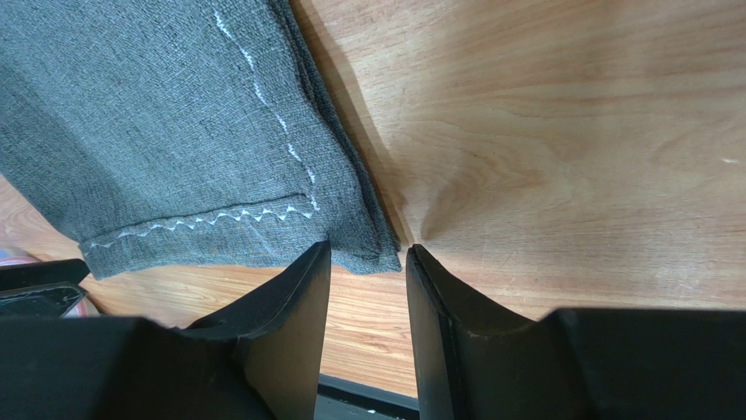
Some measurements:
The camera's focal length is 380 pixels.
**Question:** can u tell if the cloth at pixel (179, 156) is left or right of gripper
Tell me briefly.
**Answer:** Left, judging by the image.

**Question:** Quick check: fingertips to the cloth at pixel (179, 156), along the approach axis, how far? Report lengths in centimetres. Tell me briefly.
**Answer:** Roughly 5.3 centimeters ahead of the tips.

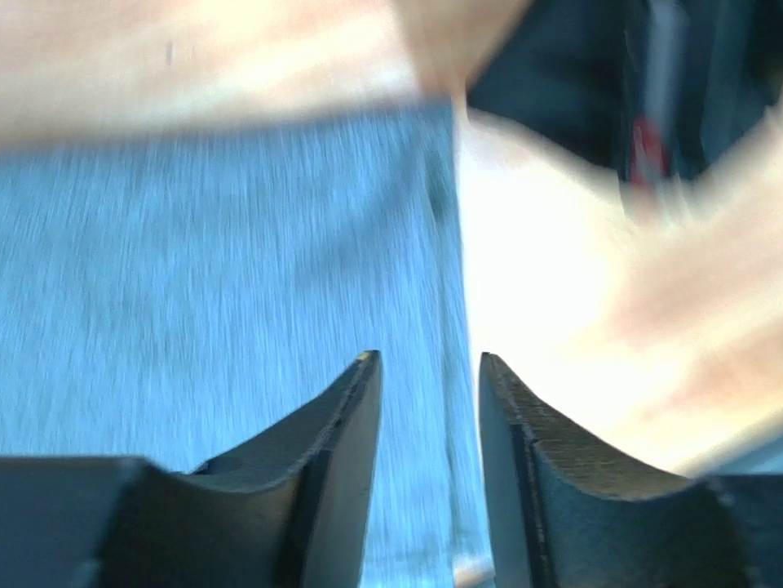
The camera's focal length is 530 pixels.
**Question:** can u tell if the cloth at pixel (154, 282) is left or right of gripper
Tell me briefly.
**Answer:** Left, judging by the image.

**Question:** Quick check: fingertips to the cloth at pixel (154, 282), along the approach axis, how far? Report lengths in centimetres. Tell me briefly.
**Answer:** Roughly 5.6 centimeters ahead of the tips.

